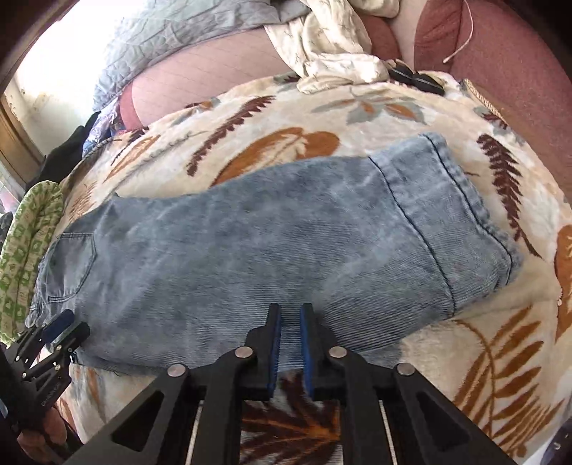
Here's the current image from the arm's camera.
camera-to-jeans at x=272, y=236 minus camera-to-point at x=320, y=293? Give it in cm. Number only.
2.8

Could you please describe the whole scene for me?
A pair of faded blue-grey jeans is spread out on a cream sheet with a brown leaf print. Pink and grey soft furnishings and a crumpled cream cloth are at the back, and a green patterned cloth is on the left. Black gripper fingers reach in from the bottom, and another black gripper is at the left edge.

Which object lies further away from the lens, the point at x=451, y=200 or the point at x=331, y=71?
point at x=331, y=71

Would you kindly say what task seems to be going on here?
A pair of jeans seems to be being folded with grippers.

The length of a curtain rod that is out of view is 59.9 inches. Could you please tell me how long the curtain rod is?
59.9 inches

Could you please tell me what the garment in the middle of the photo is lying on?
A leaf-patterned bed sheet

